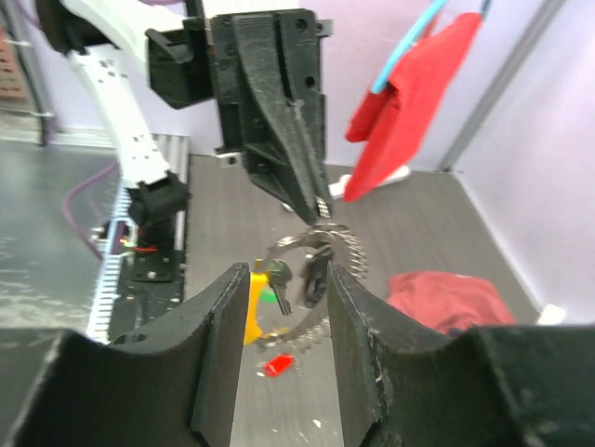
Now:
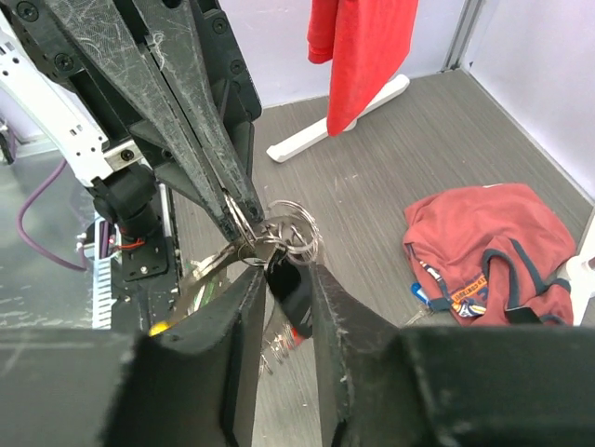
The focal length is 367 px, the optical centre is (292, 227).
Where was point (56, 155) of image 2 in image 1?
[88, 151]
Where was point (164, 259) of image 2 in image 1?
[171, 269]
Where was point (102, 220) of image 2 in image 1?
[122, 220]
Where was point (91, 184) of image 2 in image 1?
[135, 186]
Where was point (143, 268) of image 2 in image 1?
[150, 273]
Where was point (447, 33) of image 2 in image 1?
[447, 142]
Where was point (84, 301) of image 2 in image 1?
[88, 289]
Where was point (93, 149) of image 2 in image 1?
[147, 157]
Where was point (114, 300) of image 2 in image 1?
[118, 295]
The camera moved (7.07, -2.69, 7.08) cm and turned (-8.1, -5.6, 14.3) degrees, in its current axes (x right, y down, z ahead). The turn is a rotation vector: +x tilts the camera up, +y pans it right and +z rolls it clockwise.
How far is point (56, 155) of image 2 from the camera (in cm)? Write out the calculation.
Match in image 1: (88, 151)
Lens distortion: small
With the camera's turn undone = (88, 151) rotated by (8.1, 5.6, -14.3) degrees = (109, 149)
Shift in x = 109 − 56 = 53 px
Pixels from centre = 109 − 292 = -183 px
Depth = (focal length × move right − pixels from centre × move ahead) ÷ shift = (367 × 7.07 − (-183) × 7.08) ÷ 53 = (2594.69 − (-1295.64)) ÷ 53 = 3890.33 ÷ 53 = 73.4 cm
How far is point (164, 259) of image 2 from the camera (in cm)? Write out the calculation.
Match in image 1: (171, 269)
Lens distortion: small
With the camera's turn undone = (171, 269) rotated by (8.1, 5.6, -14.3) degrees = (218, 240)
Shift in x = 218 − 164 = 54 px
Pixels from centre = 218 − 292 = -74 px
Depth = (focal length × move right − pixels from centre × move ahead) ÷ shift = (367 × 7.07 − (-74) × 7.08) ÷ 54 = (2594.69 − (-523.92)) ÷ 54 = 3118.61 ÷ 54 = 57.8 cm
